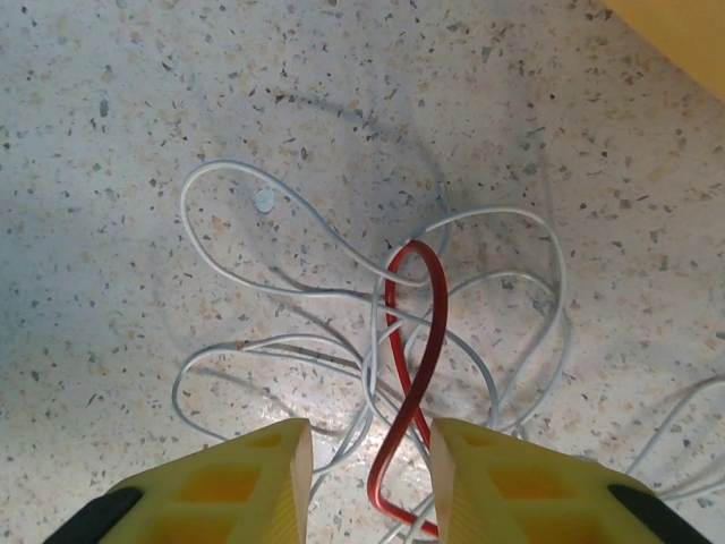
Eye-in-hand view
### Compute the depth of the spot at pixel [520, 195] in camera coordinates.
132 millimetres

### Work out how far the spot at pixel [520, 195] is from the spot at pixel [44, 281].
169 millimetres

### Quick one: depth of the spot at pixel [417, 510]?
154 millimetres

### Can you estimate how far the spot at pixel [48, 42] is from the spot at pixel [391, 338]?
151 millimetres

### If I drew a straight line from the spot at pixel [292, 78] to the spot at pixel [211, 156], how long would it be?
37 millimetres

